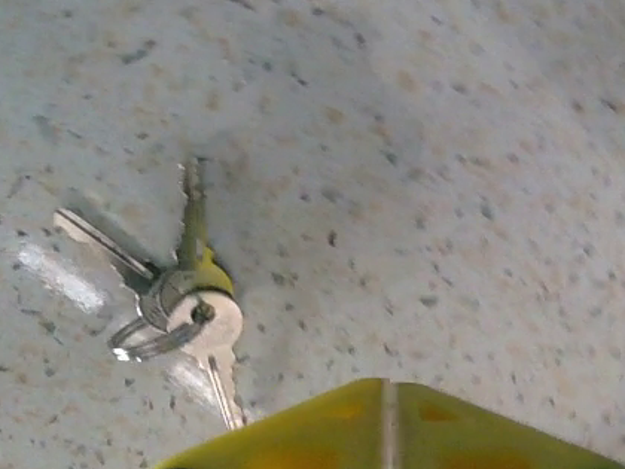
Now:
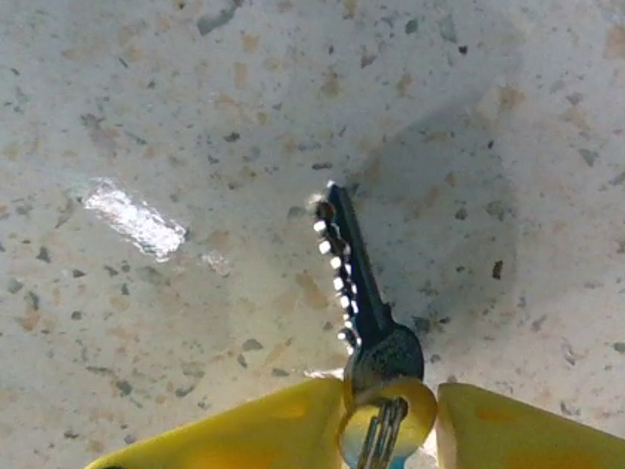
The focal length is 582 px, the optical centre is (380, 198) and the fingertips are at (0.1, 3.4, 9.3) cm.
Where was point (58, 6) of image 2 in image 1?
[24, 41]
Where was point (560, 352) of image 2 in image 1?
[381, 303]
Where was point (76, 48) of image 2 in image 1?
[34, 69]
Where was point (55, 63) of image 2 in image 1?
[19, 79]
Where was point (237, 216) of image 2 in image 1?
[143, 193]
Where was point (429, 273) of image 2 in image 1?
[283, 240]
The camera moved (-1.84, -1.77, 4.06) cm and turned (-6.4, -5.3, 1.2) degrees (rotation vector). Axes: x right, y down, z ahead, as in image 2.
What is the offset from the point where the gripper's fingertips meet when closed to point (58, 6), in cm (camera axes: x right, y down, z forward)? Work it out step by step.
Same point in image 1: (24, 41)
Lens distortion: small, but the point shifts too little to triangulate reliably
Estimated depth ≈ 8.1 cm
Right of the camera = (x − centre x) × depth ÷ focal length = (58 − 380) × 8.1 ÷ 582 = -4.5 cm
Down from the camera = (y − centre y) × depth ÷ focal length = (6 − 198) × 8.1 ÷ 582 = -2.7 cm
Offset = (right, down, depth) − fingertips = (-4.5, -2.7, 8.1) − (0.1, 3.4, 9.3) = (-4.6, -6.1, -1.2) cm
Would the fingertips close on that exact spot? no
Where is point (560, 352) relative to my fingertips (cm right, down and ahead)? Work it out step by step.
Same point in image 1: (381, 303)
Lens distortion: small
Corrected for the turn = (381, 303) rotated by (6.4, 5.3, -1.2) degrees = (436, 237)
Parallax in x = 436 − 560 = -124 px
Pixels from centre = 436 − 380 = 56 px
Depth = (focal length × move right − pixels from centre × move ahead) ÷ parallax = (582 × (-1.84) − 56 × 4.06) ÷ (-124) = (-1070.88 − 227.36) ÷ (-124) = -1298.24 ÷ (-124) = 10.5 cm
Right of the camera = (x − centre x) × depth ÷ focal length = (560 − 380) × 10.5 ÷ 582 = 3.2 cm
Down from the camera = (y − centre y) × depth ÷ focal length = (352 − 198) × 10.5 ÷ 582 = 2.8 cm
Offset = (right, down, depth) − fingertips = (3.2, 2.8, 10.5) − (0.1, 3.4, 9.3) = (3.1, -0.6, 1.2) cm
Would the fingertips close on that exact spot? maybe
